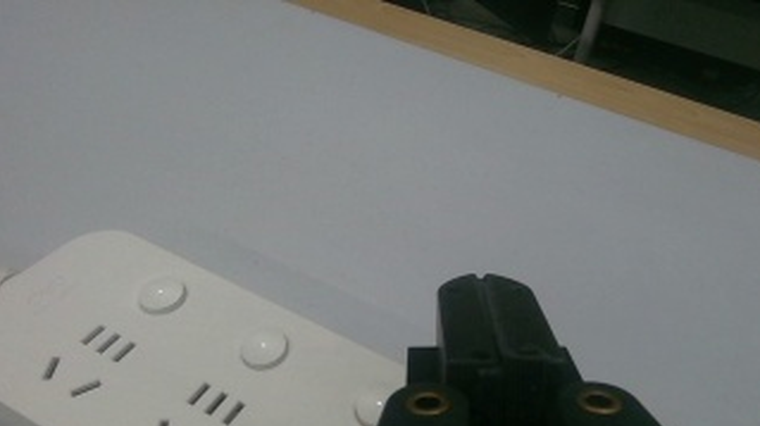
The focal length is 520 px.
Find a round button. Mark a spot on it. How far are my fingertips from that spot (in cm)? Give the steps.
Where the fingertips would meet: pixel (464, 315), depth ≈ 11.2 cm
Round button: pixel (265, 348), depth ≈ 16.2 cm
Ahead = object depth - fingertip depth = 16.2 - 11.2 = 5.0 cm
Right of the fingertips ≈ -5.8 cm
Down from the fingertips ≈ 1.3 cm
Distance = sqrt(ahead^2 + right^2 + down^2) = sqrt(5.0^2 + (-5.8)^2 + 1.3^2) = 7.8 cm
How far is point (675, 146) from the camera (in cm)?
32.1
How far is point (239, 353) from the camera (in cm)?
16.2
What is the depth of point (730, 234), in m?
0.273
